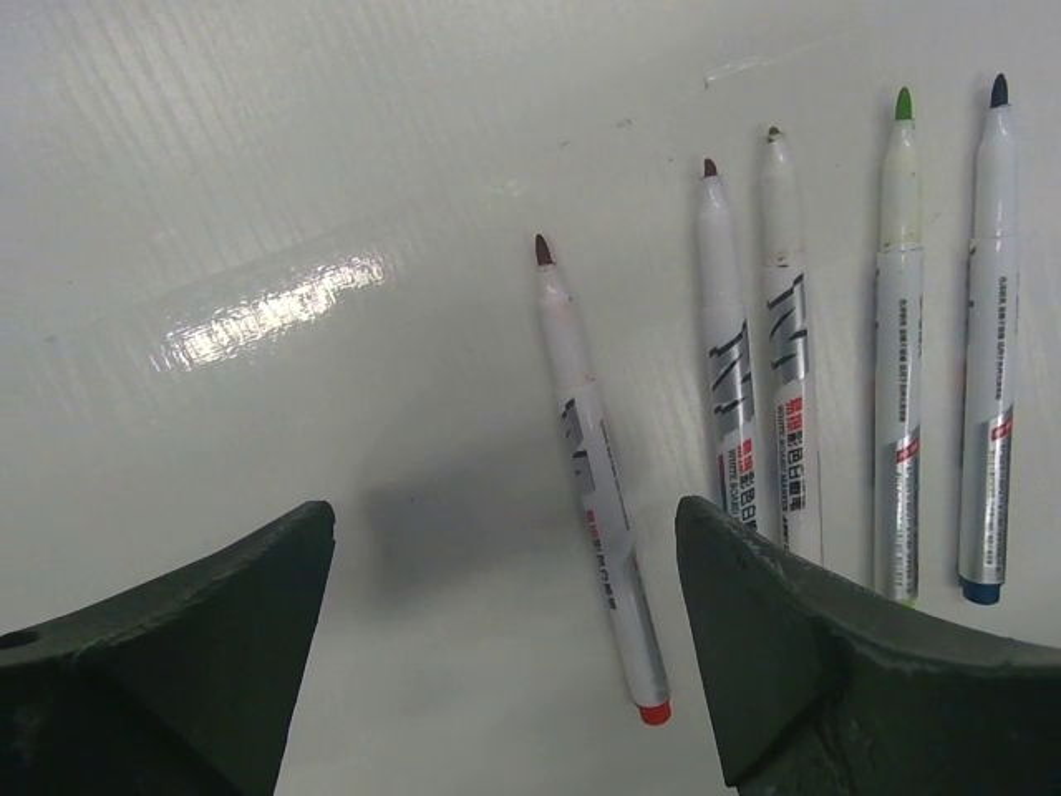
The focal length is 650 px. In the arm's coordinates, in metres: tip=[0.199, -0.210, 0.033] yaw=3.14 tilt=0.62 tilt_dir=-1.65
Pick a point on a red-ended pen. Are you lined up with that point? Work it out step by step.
Red-ended pen: at (597, 481)
Going straight down, the gripper lands at: (502, 487)
Offset right in the image ≈ 0.024 m
Offset up in the image ≈ 0.003 m
Image right, in the arm's axes = (cos(yaw), sin(yaw)) = (cos(3.14), sin(3.14)) = (-1.000, 0.002)
Image up, in the arm's axes = (-sin(yaw), cos(yaw)) = (-0.002, -1.000)
Move = offset right × image right + offset up × image up = 0.024 × (-1.000, 0.002) + 0.003 × (-0.002, -1.000) = (-0.024, -0.003) m
Goal = tip + move = (0.199, -0.210) + (-0.024, -0.003) = (0.175, -0.213) m
Distance to move = √((-0.024)² + (-0.003)²) = 0.024 m
Lined up (within 0.02 m)? 0.024 ≥ 0.02, so no
